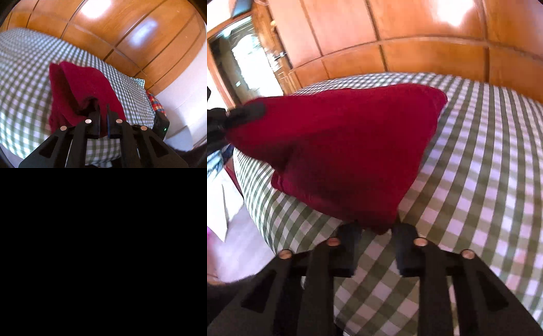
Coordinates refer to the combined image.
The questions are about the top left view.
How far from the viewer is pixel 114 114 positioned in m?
0.091

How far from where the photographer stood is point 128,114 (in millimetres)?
328

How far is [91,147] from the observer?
0.471 ft

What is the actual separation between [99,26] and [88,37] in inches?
4.50

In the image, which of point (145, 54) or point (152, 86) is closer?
point (145, 54)

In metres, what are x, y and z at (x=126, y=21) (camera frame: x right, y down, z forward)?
(0.167, -0.456, 0.411)

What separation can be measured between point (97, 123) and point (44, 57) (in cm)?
30.7

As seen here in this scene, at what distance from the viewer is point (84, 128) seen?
0.211 feet

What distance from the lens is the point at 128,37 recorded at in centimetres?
50.2

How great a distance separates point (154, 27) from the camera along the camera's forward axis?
40.9cm

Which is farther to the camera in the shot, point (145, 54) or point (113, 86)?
point (145, 54)

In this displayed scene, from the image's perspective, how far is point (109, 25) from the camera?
1.428 ft

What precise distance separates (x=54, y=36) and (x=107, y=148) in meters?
0.692

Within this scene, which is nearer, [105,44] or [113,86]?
[113,86]

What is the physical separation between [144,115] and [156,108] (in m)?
0.358

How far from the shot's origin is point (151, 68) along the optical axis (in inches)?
29.54

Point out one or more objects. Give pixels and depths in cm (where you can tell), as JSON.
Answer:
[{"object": "white wall", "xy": [187, 97]}, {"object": "green-and-white checked bed", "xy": [25, 64]}, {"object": "red-and-blue plaid cloth", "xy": [155, 102], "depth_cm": 69.6}, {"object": "dark red garment", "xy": [82, 88]}, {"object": "wooden wardrobe", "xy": [129, 32], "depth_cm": 47.3}]

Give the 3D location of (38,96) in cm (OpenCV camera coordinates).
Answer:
(-16.0, 2.8, 14.8)
